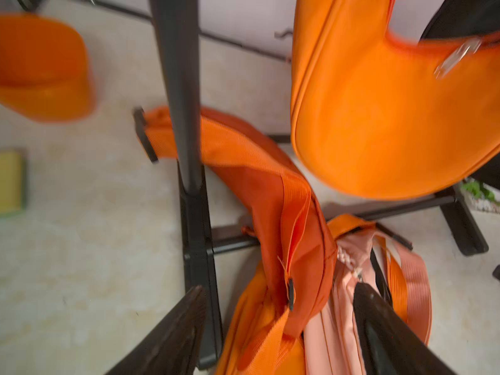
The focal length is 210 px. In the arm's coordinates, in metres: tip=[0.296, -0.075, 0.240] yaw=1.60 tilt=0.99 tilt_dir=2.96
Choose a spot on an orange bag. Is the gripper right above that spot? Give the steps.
Orange bag: pixel (404, 113)
Spot straight below the gripper: (227, 299)
Offset right in the picture ≈ 0.119 m
Offset up in the picture ≈ 0.139 m
Picture right, in the arm's axes = (cos(yaw), sin(yaw)) = (cos(1.60), sin(1.60)) = (-0.029, 1.000)
Picture up, in the arm's axes = (-sin(yaw), cos(yaw)) = (-1.000, -0.029)
Move = offset right × picture right + offset up × picture up = 0.119 × (-0.029, 1.000) + 0.139 × (-1.000, -0.029) = (-0.142, 0.115) m
Target = tip + move = (0.296, -0.075) + (-0.142, 0.115) = (0.154, 0.040) m
Length of the move = √((-0.142)² + 0.115²) = 0.183 m
Lined up (within 0.02 m)? 0.183 ≥ 0.02, so no
